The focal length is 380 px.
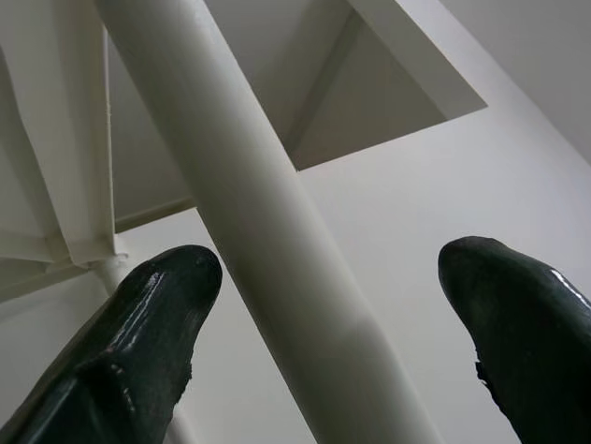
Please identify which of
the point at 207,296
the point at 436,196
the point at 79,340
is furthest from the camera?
the point at 436,196

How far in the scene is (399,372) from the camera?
91mm

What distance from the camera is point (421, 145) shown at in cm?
85.6

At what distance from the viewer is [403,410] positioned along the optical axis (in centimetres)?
8.7

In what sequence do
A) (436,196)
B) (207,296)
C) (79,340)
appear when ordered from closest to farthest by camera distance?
(79,340) → (207,296) → (436,196)

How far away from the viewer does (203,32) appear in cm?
9.9

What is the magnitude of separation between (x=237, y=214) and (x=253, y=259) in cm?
1.2

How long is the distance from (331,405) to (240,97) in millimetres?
79

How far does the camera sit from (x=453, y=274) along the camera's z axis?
0.092 metres

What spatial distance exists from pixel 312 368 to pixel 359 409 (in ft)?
0.045

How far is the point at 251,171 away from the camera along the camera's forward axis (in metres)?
0.094

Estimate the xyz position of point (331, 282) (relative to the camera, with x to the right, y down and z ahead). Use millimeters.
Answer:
(9, 15, 92)

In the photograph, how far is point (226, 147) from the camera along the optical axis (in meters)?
0.093

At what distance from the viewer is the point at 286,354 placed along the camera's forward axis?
0.298 feet

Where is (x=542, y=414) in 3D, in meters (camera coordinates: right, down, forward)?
(0.042, 0.033, 0.064)

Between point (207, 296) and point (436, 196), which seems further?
point (436, 196)

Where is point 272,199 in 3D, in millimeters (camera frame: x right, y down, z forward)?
(-6, -6, 94)

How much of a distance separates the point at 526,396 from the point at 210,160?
83 millimetres

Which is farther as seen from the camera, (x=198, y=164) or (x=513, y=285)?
(x=198, y=164)

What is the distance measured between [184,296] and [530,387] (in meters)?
0.067

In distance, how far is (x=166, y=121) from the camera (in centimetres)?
9.6

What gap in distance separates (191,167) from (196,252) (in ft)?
0.078

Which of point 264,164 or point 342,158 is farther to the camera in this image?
point 342,158
